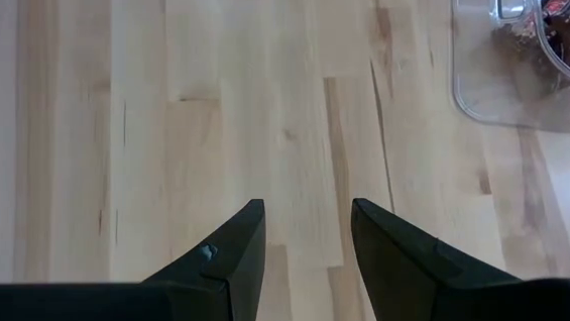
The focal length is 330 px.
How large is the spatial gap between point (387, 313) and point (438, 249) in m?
0.023

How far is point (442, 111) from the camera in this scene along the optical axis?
0.283m

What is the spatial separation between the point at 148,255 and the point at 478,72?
31.8cm

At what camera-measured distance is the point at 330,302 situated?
25.0 centimetres

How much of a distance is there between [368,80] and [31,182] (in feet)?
0.932

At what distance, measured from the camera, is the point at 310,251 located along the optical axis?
0.256 meters

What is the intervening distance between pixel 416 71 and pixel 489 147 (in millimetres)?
91

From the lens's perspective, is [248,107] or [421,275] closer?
[421,275]

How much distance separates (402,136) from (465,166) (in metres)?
0.059

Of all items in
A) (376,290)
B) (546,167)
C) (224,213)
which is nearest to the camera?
(376,290)

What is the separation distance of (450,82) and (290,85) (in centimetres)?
14.2

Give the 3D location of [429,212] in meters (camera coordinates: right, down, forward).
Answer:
(0.117, 0.042, 0.267)

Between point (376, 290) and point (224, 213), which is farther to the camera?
point (224, 213)

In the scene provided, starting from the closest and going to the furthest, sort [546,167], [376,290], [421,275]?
[421,275]
[376,290]
[546,167]

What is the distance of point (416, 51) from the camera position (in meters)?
0.292

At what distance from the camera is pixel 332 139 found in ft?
0.896

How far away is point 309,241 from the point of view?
0.258 metres

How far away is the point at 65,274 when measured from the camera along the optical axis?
0.800ft

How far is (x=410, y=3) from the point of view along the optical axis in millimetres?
300

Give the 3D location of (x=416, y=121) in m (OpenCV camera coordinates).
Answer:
(0.112, -0.033, 0.280)

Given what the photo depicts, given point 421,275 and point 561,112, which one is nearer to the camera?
point 421,275

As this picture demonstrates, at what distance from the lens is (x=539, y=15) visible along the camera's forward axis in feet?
0.890

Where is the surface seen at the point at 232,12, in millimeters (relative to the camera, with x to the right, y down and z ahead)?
(-46, -130, 288)
